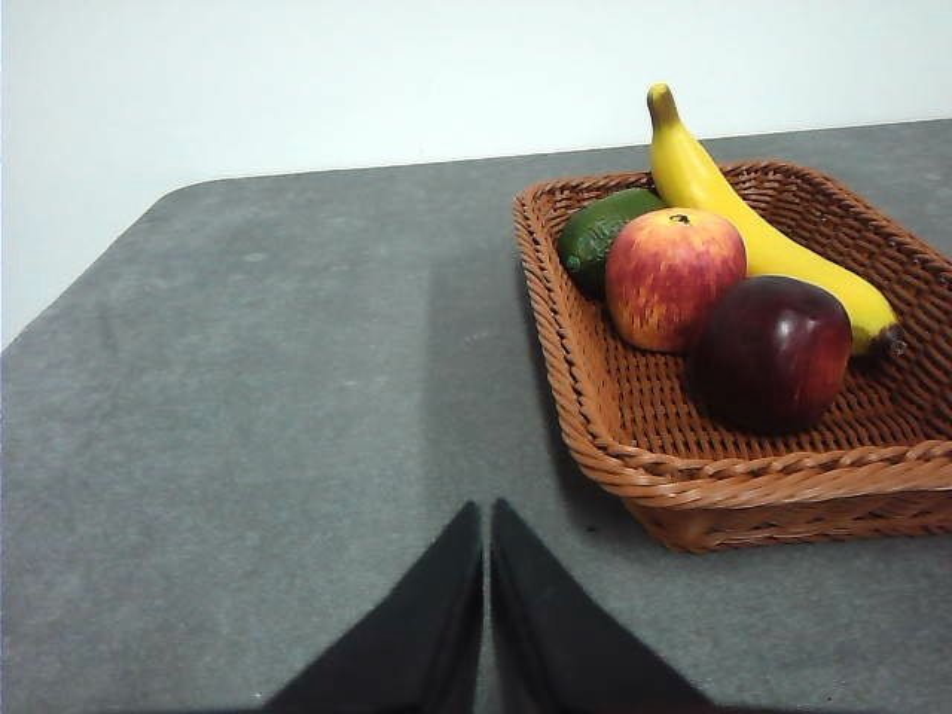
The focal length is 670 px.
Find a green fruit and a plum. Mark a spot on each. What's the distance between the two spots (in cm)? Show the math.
Green fruit: pixel (603, 235), depth ≈ 38.0 cm
Plum: pixel (774, 354), depth ≈ 26.6 cm
Gap in the image plane ≈ 8.3 cm
Depth gap = 38.0 - 26.6 = 11.4 cm
Distance = sqrt(gap in the image plane^2 + depth gap^2) = sqrt(8.3^2 + 11.4^2) = 14.1 cm
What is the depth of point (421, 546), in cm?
27.0
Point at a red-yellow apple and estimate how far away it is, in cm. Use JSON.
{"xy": [673, 277], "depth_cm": 31.8}
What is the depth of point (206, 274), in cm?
50.4
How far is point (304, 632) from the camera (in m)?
0.24
